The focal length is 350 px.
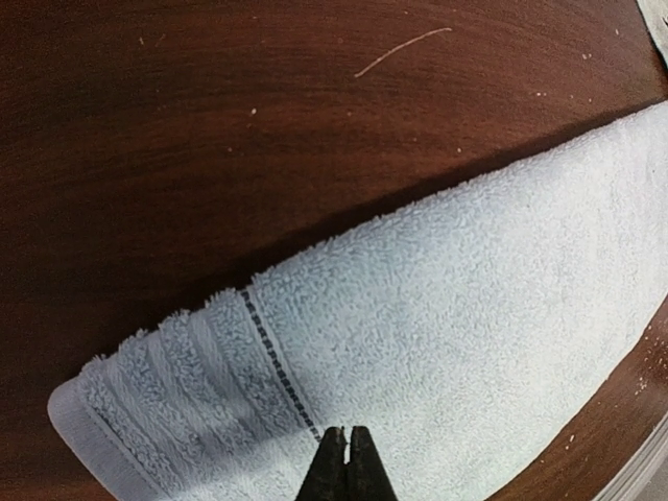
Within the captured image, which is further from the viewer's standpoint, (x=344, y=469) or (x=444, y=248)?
(x=444, y=248)

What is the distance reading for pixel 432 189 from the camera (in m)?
0.119

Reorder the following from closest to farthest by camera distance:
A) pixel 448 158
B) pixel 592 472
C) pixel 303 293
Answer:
pixel 303 293 < pixel 448 158 < pixel 592 472

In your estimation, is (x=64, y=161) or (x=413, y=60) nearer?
(x=64, y=161)

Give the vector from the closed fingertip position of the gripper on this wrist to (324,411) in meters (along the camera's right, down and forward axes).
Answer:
(-0.007, -0.008, 0.005)

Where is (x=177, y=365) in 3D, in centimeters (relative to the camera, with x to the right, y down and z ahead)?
(-4.3, 2.7, 8.2)

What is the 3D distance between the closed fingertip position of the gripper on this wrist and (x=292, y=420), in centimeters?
1.7

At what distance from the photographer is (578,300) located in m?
0.143

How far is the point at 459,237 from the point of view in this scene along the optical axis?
111mm

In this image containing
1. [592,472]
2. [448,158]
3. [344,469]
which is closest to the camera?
[344,469]

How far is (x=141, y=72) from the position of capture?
0.082 m

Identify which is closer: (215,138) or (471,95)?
(215,138)

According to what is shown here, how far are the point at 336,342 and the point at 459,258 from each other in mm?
49

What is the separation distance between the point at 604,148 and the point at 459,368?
0.142m

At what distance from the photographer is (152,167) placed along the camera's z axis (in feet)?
0.284

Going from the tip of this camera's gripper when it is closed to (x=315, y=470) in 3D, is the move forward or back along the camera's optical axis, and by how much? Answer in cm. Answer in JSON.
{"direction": "back", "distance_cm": 2.4}

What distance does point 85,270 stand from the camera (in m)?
0.081

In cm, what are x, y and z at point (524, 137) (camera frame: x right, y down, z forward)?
(8.1, -5.5, 13.6)

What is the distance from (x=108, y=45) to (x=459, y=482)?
0.211 meters

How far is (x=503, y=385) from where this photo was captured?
0.420 feet

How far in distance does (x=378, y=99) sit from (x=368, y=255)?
0.053 m

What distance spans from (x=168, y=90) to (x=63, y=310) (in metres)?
0.071

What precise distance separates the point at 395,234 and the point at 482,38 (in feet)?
0.338

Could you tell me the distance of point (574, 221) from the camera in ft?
0.447

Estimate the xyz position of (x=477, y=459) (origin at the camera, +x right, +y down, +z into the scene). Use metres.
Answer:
(0.059, 0.087, 0.130)

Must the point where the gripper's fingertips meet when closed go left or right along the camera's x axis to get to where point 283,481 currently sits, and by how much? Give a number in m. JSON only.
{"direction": "left", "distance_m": 0.021}

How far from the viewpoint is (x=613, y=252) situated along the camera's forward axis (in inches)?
6.01
